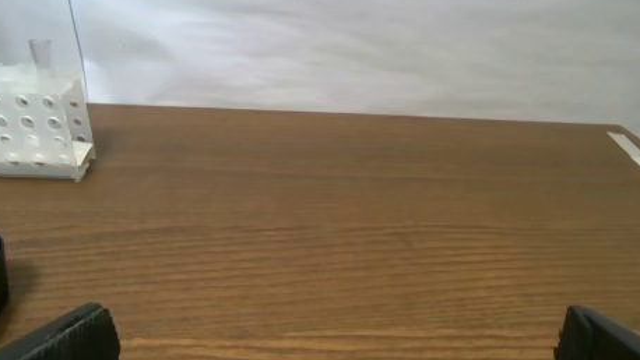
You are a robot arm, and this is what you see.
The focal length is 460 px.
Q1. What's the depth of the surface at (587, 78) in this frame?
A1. Judging by eye, the surface at (587, 78) is 65.6 cm from the camera.

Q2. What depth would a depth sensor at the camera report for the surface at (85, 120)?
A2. From where the picture was taken, the surface at (85, 120) is about 44.4 cm away.

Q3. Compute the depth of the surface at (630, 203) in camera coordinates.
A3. The camera is separated from the surface at (630, 203) by 50.1 cm.

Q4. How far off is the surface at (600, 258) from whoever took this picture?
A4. From where the picture was taken, the surface at (600, 258) is about 40.8 cm away.

